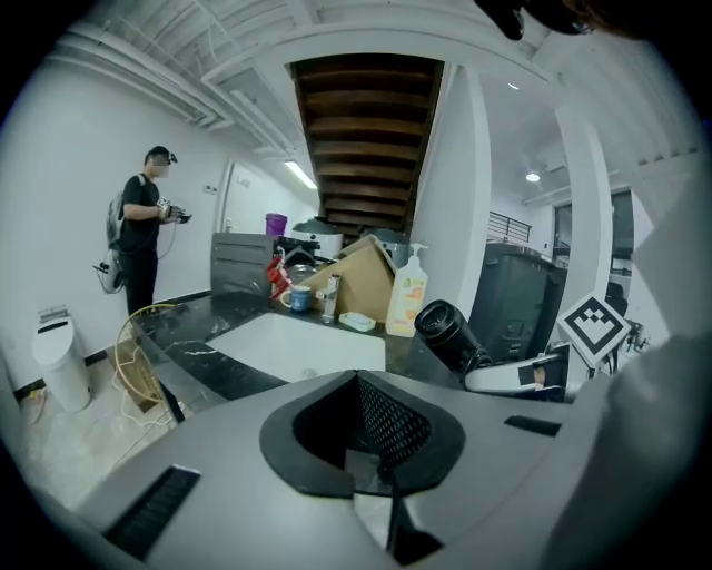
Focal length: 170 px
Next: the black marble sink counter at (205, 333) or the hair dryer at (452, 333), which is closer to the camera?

hair dryer

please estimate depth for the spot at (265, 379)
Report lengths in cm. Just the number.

26.7

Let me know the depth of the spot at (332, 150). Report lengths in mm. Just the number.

1613

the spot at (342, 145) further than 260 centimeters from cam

no

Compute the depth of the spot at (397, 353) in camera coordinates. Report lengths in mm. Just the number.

438

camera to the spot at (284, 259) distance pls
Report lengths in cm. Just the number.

86.3

